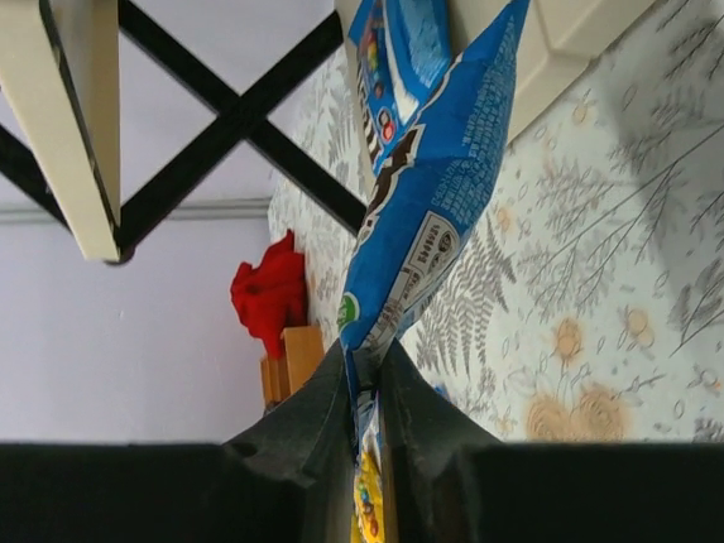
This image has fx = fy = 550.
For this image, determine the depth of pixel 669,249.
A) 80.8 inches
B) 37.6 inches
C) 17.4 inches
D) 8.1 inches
D

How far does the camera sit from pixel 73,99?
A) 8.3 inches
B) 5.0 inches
A

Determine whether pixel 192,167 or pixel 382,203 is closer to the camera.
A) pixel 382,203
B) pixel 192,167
A

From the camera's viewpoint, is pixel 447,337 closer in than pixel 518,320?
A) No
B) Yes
A

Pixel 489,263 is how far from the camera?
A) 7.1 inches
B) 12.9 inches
B

